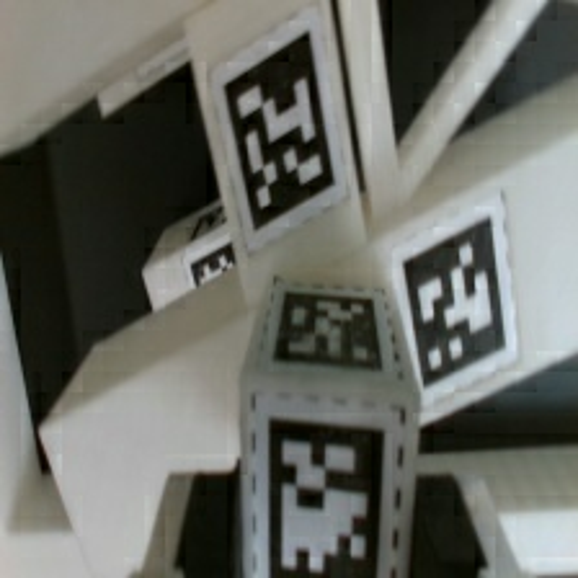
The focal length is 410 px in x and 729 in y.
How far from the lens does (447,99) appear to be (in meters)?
0.098

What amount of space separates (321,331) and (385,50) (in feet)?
0.412

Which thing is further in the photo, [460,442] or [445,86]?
[460,442]

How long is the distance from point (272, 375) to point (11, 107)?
2.84 inches

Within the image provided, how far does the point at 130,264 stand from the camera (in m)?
0.207

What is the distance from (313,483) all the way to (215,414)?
4.1 centimetres

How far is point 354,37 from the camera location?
3.74 inches

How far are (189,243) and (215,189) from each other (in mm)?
26

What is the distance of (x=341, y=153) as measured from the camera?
0.093m

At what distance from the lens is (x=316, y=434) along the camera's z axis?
2.72 inches

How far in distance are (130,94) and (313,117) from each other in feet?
0.368

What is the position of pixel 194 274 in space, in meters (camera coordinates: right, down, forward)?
(-0.043, -0.002, 0.177)

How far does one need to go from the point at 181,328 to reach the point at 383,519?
0.063 metres

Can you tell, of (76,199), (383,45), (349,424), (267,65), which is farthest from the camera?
(76,199)

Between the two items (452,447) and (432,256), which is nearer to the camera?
(432,256)

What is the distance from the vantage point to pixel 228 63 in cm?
9.0

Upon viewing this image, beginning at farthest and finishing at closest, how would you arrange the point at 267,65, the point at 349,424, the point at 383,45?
the point at 383,45 > the point at 267,65 > the point at 349,424

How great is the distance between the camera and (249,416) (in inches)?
2.73

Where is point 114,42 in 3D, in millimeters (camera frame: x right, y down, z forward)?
(-39, -30, 89)

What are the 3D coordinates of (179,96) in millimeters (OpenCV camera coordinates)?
(-53, -49, 190)

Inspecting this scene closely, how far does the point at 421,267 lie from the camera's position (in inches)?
3.82

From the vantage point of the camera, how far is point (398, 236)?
9.6 centimetres

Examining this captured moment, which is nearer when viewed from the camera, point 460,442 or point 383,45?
point 383,45
